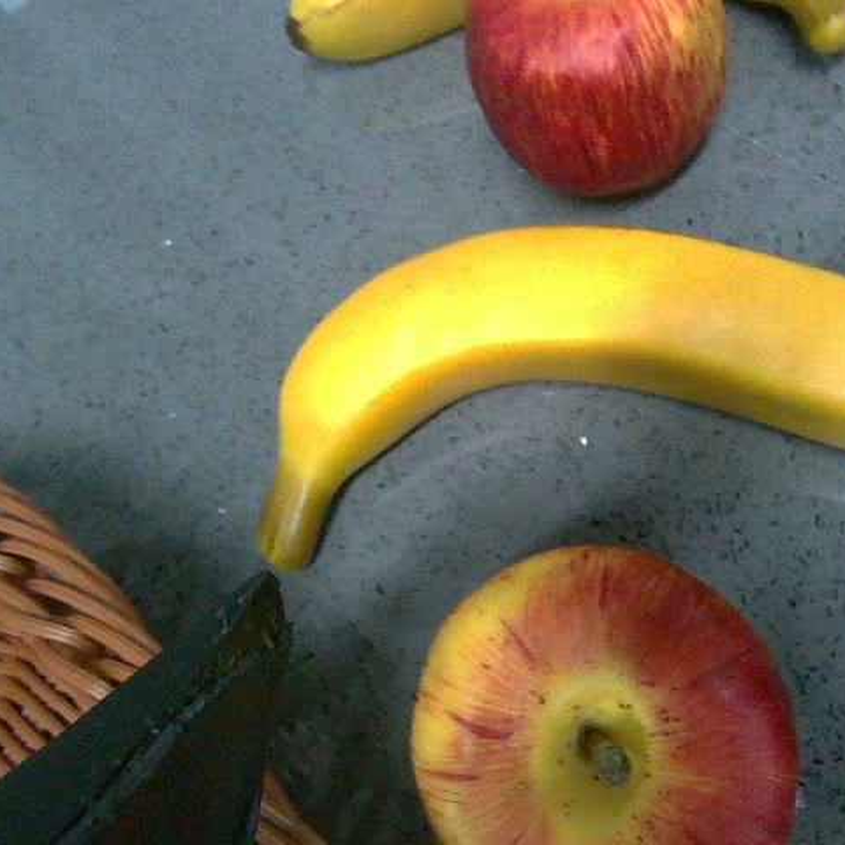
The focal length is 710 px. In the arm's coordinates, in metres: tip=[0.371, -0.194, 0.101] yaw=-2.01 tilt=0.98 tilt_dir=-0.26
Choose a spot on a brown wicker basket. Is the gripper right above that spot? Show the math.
Brown wicker basket: at (39, 634)
Where the gripper would land: (577, 601)
Offset right in the image: about -0.103 m
Offset up in the image: about -0.003 m
Image right, in the arm's axes = (cos(yaw), sin(yaw)) = (cos(-2.01), sin(-2.01)) = (-0.425, -0.905)
Image up, in the arm's axes = (-sin(yaw), cos(yaw)) = (0.905, -0.425)
Move = offset right * image right + offset up * image up = -0.103 * (-0.425, -0.905) + (-0.003) * (0.905, -0.425) = (0.041, 0.094) m
New position = tip + move = (0.371, -0.194) + (0.041, 0.094) = (0.412, -0.100) m
Distance to move = sqrt(0.041^2 + 0.094^2) = 0.103 m
Lined up (within 0.02 m)? 0.103 >= 0.02, so no
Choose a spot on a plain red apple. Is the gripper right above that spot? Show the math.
Plain red apple: at (602, 705)
Where the gripper would land: (577, 601)
Offset right in the image: about 0.003 m
Offset up in the image: about -0.015 m
Image right, in the arm's axes = (cos(yaw), sin(yaw)) = (cos(-2.01), sin(-2.01)) = (-0.425, -0.905)
Image up, in the arm's axes = (-sin(yaw), cos(yaw)) = (0.905, -0.425)
Move = offset right * image right + offset up * image up = 0.003 * (-0.425, -0.905) + (-0.015) * (0.905, -0.425) = (-0.015, 0.004) m
New position = tip + move = (0.371, -0.194) + (-0.015, 0.004) = (0.356, -0.190) m
Distance to move = sqrt((-0.015)^2 + 0.004^2) = 0.016 m
Lined up (within 0.02 m)? 0.016 < 0.02, so yes
